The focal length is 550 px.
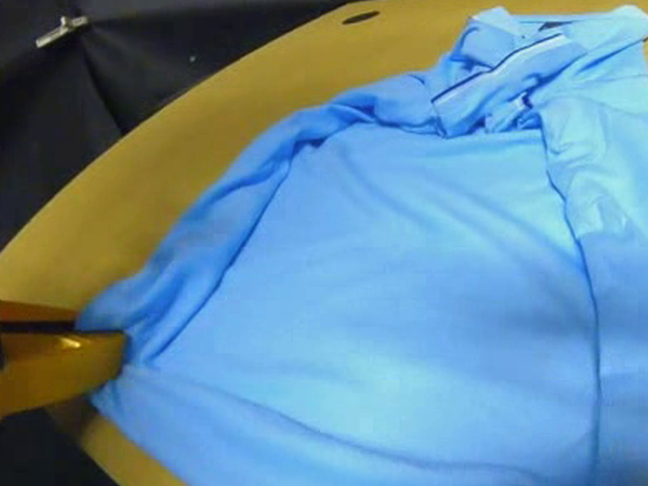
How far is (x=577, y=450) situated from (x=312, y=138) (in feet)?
0.877

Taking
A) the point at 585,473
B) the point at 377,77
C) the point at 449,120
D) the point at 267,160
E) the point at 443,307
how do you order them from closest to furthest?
1. the point at 585,473
2. the point at 443,307
3. the point at 449,120
4. the point at 267,160
5. the point at 377,77

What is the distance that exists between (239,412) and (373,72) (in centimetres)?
36.8

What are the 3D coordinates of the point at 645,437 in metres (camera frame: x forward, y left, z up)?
(0.116, -0.086, -0.060)

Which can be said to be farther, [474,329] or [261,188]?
[261,188]

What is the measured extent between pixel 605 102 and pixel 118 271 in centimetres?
32.2

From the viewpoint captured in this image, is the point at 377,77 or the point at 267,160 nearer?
the point at 267,160

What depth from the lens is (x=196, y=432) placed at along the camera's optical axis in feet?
0.645

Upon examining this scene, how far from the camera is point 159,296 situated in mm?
261

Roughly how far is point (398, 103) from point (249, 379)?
0.206 metres

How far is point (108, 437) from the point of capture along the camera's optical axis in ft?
0.746

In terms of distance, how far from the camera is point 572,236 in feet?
0.640

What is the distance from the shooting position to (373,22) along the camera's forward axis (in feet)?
2.158

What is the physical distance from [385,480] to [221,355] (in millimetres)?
103

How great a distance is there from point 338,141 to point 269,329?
0.517 ft

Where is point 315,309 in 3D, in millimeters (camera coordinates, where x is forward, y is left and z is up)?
(220, 4, -30)

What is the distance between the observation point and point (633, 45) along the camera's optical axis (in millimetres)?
349

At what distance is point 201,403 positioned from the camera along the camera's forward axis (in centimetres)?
20.5

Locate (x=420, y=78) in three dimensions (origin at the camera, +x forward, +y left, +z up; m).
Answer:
(0.356, -0.056, 0.130)

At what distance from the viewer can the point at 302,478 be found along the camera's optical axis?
0.526 feet

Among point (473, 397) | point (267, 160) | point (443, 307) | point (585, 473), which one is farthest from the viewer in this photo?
point (267, 160)

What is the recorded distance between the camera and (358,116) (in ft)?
1.118

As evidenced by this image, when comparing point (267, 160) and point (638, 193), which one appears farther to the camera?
point (267, 160)
